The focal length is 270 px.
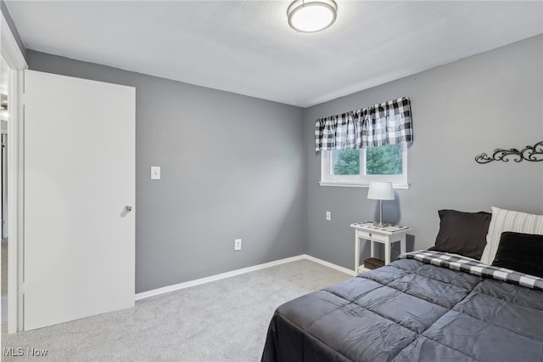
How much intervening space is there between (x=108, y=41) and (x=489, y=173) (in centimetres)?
333

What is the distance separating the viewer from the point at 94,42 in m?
2.18

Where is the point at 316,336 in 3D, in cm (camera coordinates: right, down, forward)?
(20, 67, 117)

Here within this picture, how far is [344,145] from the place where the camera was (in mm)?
3500

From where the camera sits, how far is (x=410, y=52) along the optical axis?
2.32 m

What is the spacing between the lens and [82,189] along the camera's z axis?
2.35 meters

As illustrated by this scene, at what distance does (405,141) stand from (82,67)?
323cm

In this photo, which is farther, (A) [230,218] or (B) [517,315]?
(A) [230,218]

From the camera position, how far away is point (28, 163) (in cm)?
215

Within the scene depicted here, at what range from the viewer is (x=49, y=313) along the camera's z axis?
2223 mm

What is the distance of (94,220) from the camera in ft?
7.87

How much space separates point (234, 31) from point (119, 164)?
5.12 ft

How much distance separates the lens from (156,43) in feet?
7.21

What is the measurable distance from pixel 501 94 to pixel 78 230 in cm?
373

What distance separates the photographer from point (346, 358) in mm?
1037

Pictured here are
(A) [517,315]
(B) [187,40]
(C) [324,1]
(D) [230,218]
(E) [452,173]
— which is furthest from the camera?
(D) [230,218]

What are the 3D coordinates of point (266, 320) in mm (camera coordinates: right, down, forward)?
(-40, 1202, 2324)

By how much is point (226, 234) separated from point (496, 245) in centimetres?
261

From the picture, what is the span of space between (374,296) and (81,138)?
8.45 feet

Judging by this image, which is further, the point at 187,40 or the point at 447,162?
the point at 447,162

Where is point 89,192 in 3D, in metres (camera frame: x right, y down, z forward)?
(-1.60, 0.10, 2.37)

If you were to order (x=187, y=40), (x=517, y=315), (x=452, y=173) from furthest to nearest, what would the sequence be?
(x=452, y=173) > (x=187, y=40) > (x=517, y=315)

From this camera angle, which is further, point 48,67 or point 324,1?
point 48,67
